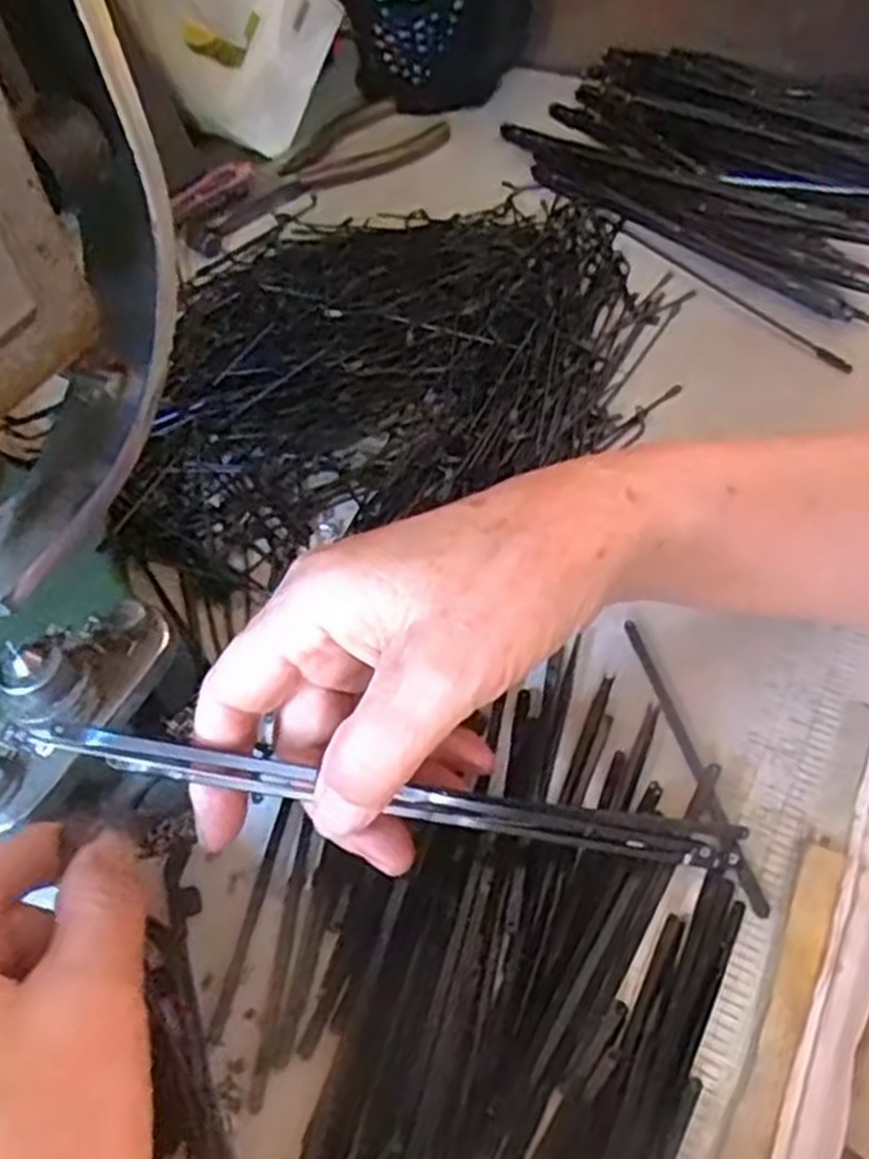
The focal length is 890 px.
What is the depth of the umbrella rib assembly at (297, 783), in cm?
24.1
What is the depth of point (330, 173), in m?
0.507
